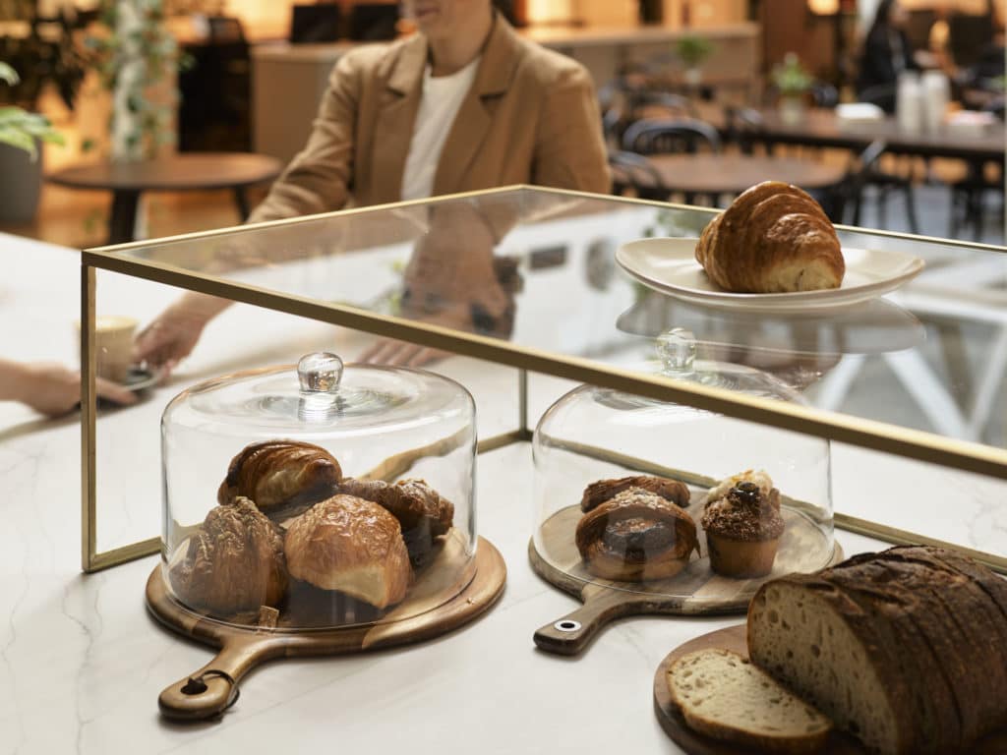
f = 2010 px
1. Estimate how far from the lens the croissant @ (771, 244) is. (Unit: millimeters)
~1575 millimeters.
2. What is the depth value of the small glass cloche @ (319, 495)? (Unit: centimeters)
~176.5 centimeters.
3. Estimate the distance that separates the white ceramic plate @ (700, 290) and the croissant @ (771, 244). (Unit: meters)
~0.067 meters.
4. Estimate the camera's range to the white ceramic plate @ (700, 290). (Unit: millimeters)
~1593 millimeters.
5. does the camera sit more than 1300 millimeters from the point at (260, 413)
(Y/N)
Y.
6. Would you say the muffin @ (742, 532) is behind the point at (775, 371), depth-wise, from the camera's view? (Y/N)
Y.
